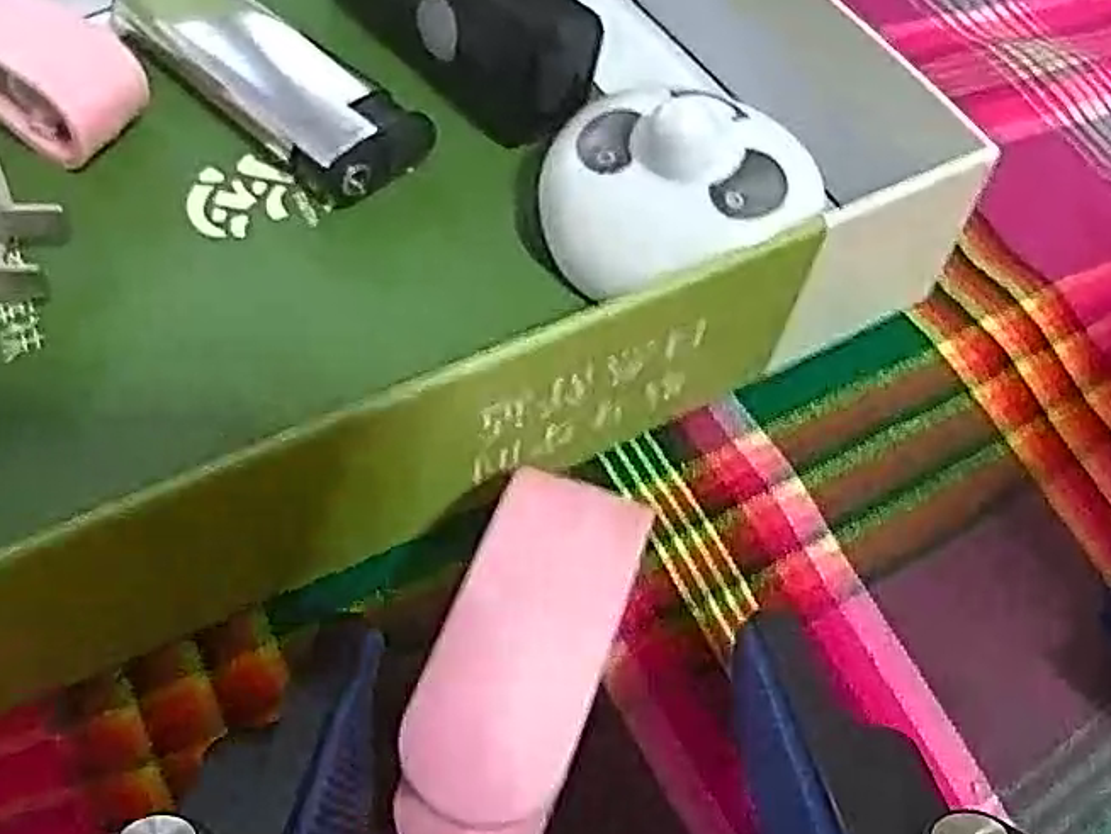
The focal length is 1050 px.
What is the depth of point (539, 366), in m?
0.120
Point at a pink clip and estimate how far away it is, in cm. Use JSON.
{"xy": [512, 676], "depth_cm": 11.0}
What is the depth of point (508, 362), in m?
0.116
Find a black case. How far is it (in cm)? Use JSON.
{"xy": [461, 5], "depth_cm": 17.3}
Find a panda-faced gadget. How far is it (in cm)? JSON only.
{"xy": [673, 192], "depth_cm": 15.4}
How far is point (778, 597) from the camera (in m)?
0.138
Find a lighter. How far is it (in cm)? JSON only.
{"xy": [265, 82], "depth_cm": 17.6}
